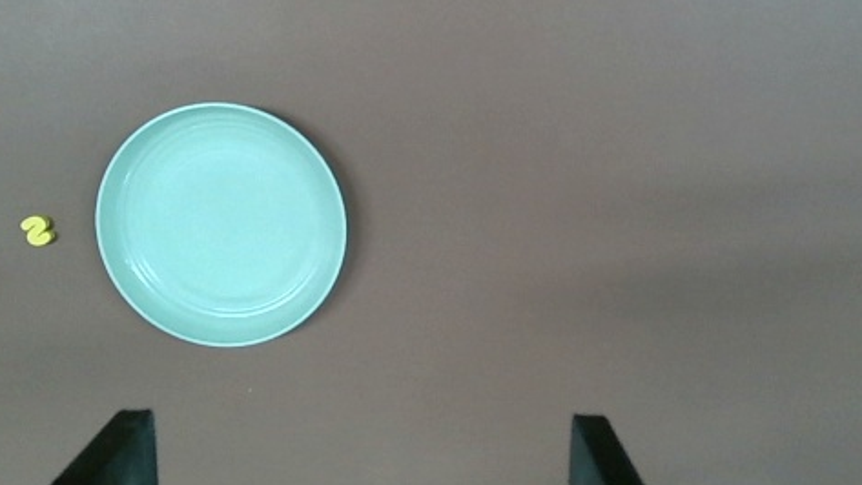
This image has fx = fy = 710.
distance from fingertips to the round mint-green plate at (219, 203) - 440 mm
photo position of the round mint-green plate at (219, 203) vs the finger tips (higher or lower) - higher
